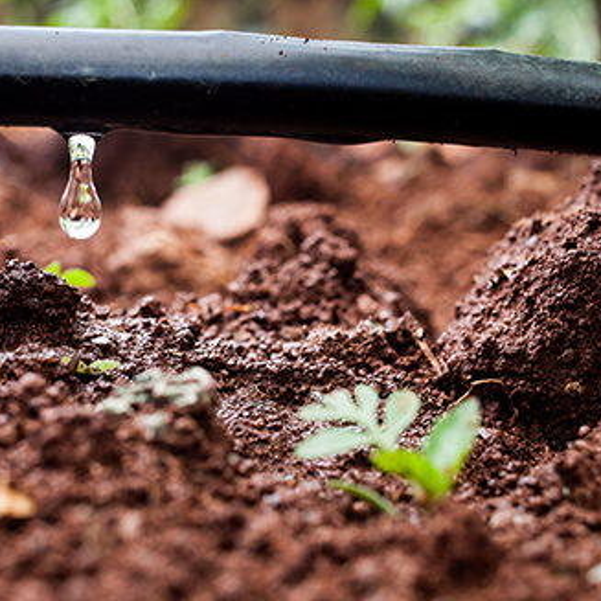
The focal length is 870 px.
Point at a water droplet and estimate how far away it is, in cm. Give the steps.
Pixel: (79, 192)
Opposite edges: (79, 238), (81, 135)
Size in the image = sqrt((81 - 79)**2 + (238 - 135)**2) = 103 px
True size ~ 1.8 cm
Distance from the camera = focal length * true size / size in the image = 870 * 1.8 / 103 = 15.2 cm
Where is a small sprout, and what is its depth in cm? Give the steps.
Pixel: (386, 436)
Opposite edges: (298, 414), (469, 453)
Size in the image = sqrt((469 - 298)**2 + (453 - 414)**2) = 175 px
True size ~ 2.3 cm
Distance from the camera = focal length * true size / size in the image = 870 * 2.3 / 175 = 11.4 cm
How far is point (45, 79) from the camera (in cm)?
13.2
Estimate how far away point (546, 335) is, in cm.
14.5
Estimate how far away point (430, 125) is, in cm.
13.8
